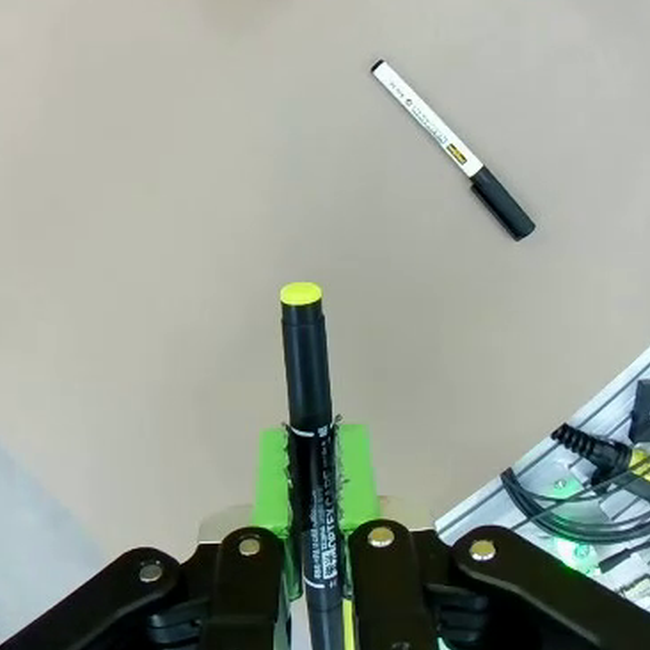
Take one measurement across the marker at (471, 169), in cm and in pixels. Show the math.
Real size ≈ 13.8 cm
Edge pixels: (379, 61), (528, 235)
Size in the image = √((528 − 379)² + (235 − 61)²) = 229 px
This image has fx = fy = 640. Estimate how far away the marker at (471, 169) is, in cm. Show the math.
Depth = focal length × real size / size in the image = 640 × 13.8 / 229 = 38.6 cm
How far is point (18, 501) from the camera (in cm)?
157.9
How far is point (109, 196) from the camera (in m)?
0.413
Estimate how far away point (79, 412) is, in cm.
45.2
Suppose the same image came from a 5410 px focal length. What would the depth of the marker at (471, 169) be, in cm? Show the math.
Depth = focal length × real size / size in the image = 5410 × 13.8 / 229 = 326.0 cm
